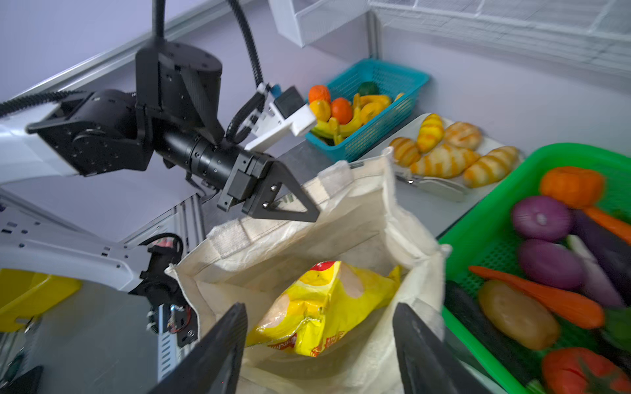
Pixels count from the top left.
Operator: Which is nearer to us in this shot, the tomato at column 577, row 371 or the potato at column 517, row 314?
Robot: The tomato
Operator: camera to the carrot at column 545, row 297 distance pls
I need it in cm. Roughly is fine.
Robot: 31 centimeters
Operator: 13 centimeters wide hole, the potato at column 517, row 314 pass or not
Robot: Yep
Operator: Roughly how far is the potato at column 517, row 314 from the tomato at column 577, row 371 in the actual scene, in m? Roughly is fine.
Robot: 0.06 meters
